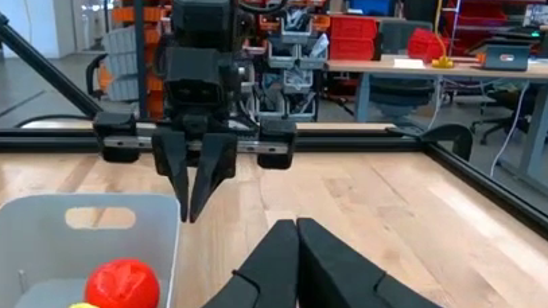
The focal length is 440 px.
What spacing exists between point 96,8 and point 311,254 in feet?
17.897

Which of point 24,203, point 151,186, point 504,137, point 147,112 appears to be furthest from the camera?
point 504,137

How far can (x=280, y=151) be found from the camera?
41.3 centimetres

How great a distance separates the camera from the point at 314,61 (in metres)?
2.182

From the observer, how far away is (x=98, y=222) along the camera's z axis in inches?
18.69

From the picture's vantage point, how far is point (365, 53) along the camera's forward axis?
249.9 cm

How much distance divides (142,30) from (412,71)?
1.504 metres

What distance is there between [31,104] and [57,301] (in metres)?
3.408

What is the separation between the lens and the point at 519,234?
1.630 ft

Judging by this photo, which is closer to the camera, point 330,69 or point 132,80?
point 330,69

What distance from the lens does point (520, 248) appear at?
0.468m

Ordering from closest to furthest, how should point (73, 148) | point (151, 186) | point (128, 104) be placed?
1. point (151, 186)
2. point (73, 148)
3. point (128, 104)

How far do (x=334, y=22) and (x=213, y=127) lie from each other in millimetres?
2116

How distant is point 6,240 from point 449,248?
0.414 m

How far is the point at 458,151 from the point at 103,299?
2.167ft

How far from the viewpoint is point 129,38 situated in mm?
2613

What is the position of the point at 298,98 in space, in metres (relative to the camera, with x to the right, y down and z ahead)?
(0.126, -0.295, 2.366)

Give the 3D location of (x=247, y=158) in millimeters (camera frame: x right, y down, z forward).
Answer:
(-44, 7, 706)

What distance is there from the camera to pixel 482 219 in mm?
529

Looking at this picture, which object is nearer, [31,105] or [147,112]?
[147,112]

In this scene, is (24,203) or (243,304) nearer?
(243,304)

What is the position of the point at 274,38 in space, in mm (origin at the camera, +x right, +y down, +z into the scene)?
(-3, -582, 2217)

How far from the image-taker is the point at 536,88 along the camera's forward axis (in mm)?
3091
